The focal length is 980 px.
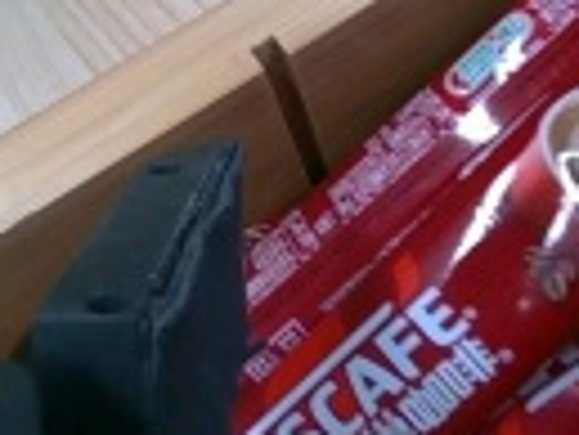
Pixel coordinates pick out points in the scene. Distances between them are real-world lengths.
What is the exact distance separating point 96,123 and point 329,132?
3.2 centimetres

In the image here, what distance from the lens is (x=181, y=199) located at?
0.274 ft

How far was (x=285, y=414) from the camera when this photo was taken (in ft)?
0.378

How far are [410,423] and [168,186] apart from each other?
0.043m

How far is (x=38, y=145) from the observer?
0.116 m

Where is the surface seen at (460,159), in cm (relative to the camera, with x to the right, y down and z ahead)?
(2.1, -0.7, 11.6)

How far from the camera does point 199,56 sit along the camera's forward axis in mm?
117

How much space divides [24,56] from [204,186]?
141 mm

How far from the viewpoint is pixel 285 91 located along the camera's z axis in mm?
121

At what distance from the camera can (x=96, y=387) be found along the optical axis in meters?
0.066

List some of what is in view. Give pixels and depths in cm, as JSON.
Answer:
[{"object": "top coffee stick", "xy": [527, 275], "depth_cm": 10.7}]

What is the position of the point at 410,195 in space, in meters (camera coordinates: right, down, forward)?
(0.015, -0.003, 0.118)

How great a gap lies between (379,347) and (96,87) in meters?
0.045

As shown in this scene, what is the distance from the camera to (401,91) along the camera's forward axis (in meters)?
0.134

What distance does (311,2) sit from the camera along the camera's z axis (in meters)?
0.117
